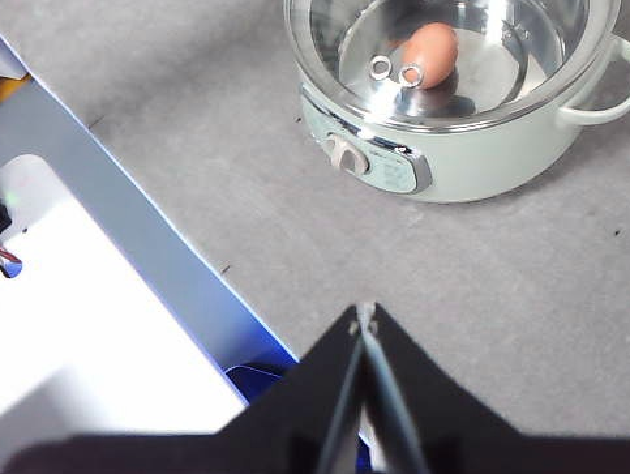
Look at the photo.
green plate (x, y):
not found
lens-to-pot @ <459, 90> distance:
19 inches
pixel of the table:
<564, 286>
